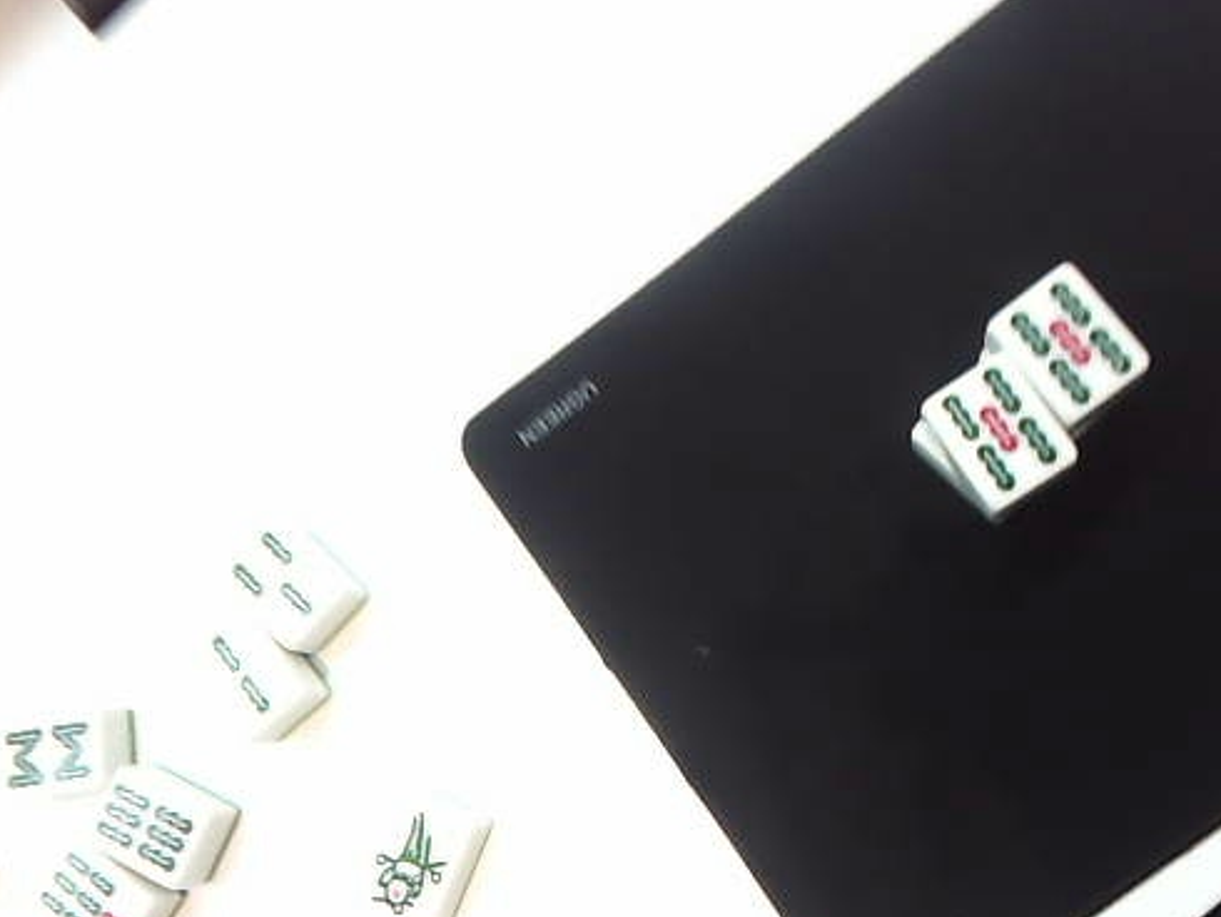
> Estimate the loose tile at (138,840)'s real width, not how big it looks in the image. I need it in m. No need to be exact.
The span of the loose tile at (138,840) from edge to edge is 0.05 m.
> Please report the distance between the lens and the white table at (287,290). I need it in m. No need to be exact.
Measured from the camera, the white table at (287,290) is 0.48 m away.
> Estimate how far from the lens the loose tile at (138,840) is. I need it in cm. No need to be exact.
Along the camera's viewing axis, the loose tile at (138,840) is 44 cm out.
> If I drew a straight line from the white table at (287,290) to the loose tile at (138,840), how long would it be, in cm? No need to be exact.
In the real scene, the white table at (287,290) and the loose tile at (138,840) are separated by 23 cm, point to point.
